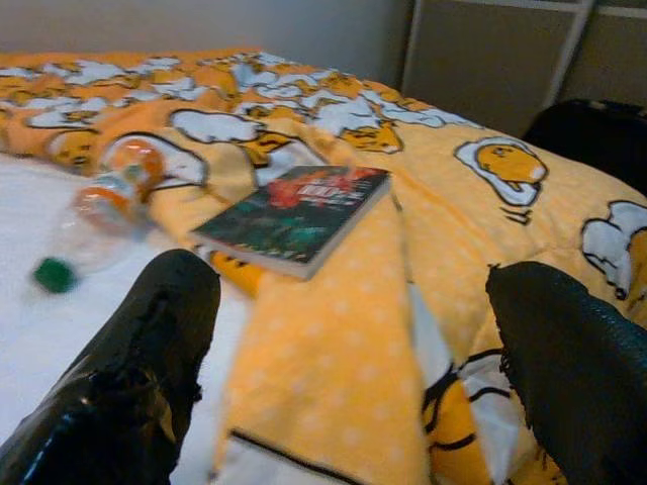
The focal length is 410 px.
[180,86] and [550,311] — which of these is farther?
[180,86]

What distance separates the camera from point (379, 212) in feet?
1.359

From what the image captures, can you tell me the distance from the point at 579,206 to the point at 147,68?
99.5 cm

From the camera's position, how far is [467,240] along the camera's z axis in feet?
1.516

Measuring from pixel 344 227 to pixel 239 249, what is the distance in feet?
0.332

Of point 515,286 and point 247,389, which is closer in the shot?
point 515,286

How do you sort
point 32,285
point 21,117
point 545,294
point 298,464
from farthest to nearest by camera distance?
1. point 21,117
2. point 32,285
3. point 298,464
4. point 545,294

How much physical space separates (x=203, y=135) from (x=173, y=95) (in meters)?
0.404

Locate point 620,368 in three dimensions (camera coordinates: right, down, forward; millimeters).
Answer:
(47, 20, 64)

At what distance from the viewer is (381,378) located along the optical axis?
0.289 meters

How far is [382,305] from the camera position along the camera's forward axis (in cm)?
31.5

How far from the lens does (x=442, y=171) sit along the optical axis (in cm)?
59.7

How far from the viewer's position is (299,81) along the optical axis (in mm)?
995

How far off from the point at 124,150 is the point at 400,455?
406mm

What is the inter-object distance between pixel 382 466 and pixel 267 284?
6.51 inches

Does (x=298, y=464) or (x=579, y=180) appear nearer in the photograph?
(x=298, y=464)

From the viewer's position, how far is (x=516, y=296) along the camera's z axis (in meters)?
0.094

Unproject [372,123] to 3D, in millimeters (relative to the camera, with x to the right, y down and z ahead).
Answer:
(94, -216, 761)

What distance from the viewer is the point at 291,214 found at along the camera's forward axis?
428 millimetres

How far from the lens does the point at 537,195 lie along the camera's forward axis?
1.846 feet

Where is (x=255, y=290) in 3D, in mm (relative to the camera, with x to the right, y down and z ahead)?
(-58, 44, 361)

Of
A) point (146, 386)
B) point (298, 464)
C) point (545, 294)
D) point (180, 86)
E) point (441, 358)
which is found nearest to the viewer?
point (146, 386)

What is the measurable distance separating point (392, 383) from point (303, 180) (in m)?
0.286
